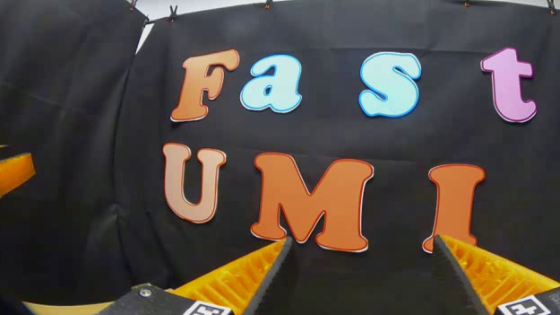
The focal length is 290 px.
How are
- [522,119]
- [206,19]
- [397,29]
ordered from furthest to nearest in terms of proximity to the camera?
[206,19] → [397,29] → [522,119]

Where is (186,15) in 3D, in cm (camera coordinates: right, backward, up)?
(-45.9, -108.6, 66.7)

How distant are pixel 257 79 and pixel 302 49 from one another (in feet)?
0.560

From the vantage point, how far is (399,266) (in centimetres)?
66.9

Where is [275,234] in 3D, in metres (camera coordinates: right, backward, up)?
(-0.022, -0.768, -0.240)

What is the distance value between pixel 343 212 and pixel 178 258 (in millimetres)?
601

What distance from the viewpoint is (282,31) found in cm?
85.9

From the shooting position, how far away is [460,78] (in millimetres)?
612

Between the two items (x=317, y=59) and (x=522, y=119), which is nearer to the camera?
(x=522, y=119)

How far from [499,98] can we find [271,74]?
0.662 meters

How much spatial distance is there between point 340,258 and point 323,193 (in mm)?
212

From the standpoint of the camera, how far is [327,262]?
2.431 feet

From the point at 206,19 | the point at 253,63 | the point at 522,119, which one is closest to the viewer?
the point at 522,119

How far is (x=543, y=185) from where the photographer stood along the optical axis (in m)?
0.492

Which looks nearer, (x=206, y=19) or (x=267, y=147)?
(x=267, y=147)

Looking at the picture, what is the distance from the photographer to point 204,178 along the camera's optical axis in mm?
861

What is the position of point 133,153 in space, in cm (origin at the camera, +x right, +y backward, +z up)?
(-56.2, -99.2, -0.8)

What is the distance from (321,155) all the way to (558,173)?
64.4 centimetres

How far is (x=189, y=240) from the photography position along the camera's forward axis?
2.887 feet

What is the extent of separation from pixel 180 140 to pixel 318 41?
573 mm

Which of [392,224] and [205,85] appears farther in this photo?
[205,85]

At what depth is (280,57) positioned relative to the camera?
2.719ft

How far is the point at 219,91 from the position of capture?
0.896m
